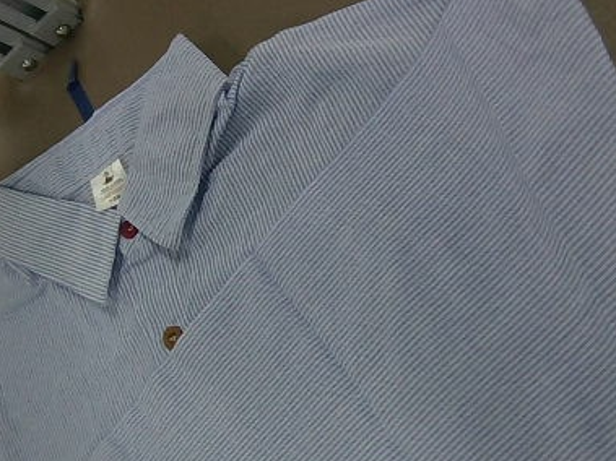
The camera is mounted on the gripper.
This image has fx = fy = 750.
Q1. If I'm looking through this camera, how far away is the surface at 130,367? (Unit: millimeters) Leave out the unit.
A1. 420

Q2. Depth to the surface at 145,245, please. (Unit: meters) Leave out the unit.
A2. 0.423

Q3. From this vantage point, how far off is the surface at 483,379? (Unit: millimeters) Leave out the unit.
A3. 324

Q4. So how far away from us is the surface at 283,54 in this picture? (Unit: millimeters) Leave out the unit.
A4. 392

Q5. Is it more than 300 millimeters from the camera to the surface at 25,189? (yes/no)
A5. yes

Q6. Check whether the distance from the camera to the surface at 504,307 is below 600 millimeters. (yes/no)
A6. yes

